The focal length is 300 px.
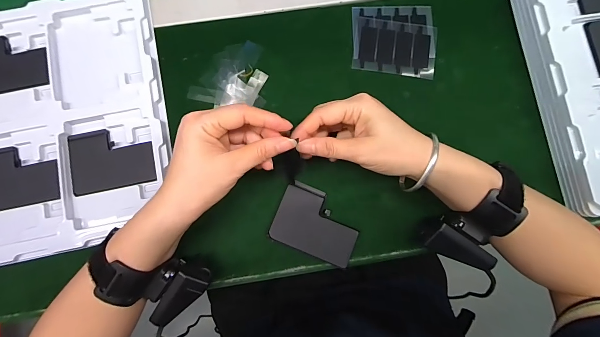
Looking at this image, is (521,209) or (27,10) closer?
(521,209)

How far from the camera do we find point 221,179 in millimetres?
243

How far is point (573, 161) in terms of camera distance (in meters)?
0.32

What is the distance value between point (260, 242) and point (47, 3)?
358 mm

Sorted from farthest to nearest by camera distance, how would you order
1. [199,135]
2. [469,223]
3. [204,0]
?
[204,0]
[469,223]
[199,135]

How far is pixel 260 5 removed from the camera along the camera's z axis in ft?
1.18

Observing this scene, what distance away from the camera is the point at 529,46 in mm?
348

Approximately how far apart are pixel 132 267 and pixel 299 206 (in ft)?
0.53

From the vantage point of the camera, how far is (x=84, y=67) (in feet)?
1.12

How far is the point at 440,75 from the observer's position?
351mm

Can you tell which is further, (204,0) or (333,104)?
(204,0)

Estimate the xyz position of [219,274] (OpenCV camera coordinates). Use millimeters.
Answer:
(-84, 110, 315)

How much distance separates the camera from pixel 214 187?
0.797 ft

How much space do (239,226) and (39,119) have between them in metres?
0.25

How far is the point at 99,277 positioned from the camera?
0.807ft

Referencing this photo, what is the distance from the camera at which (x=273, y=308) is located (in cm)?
50.2

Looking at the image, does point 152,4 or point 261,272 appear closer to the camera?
point 261,272

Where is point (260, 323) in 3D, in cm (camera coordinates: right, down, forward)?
(-6.7, 26.0, 50.9)

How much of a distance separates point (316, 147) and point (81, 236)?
0.26 m

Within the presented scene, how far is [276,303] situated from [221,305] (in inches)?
4.57

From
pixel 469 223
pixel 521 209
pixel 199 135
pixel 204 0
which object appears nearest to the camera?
pixel 199 135

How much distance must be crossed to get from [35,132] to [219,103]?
0.646 feet

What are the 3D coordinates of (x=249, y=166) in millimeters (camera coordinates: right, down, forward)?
(-42, -1, 252)
